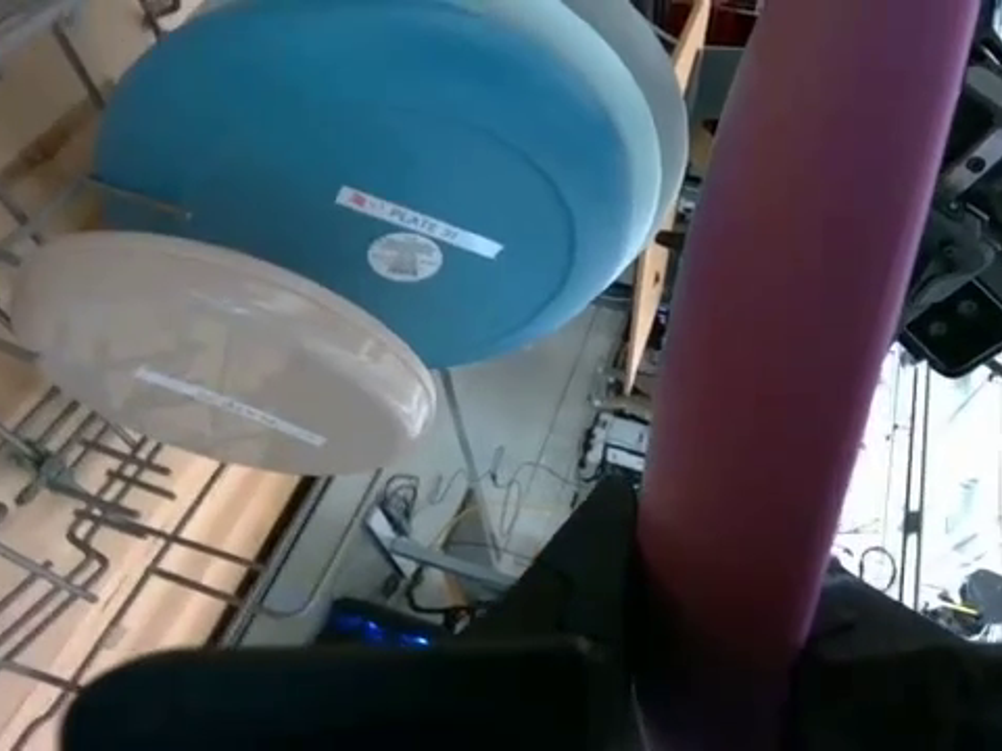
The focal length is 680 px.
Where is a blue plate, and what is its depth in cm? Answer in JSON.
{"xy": [403, 147], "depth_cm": 29.2}
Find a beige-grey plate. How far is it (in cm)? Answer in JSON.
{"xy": [218, 355], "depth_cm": 28.7}
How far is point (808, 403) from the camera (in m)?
0.061
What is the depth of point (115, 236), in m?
0.242
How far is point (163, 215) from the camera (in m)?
0.296
